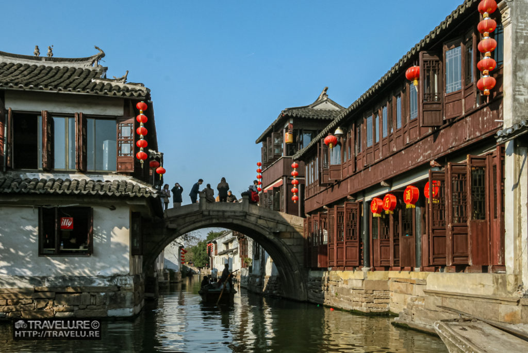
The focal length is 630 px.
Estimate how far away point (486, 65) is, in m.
11.820
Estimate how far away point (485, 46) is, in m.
11.703
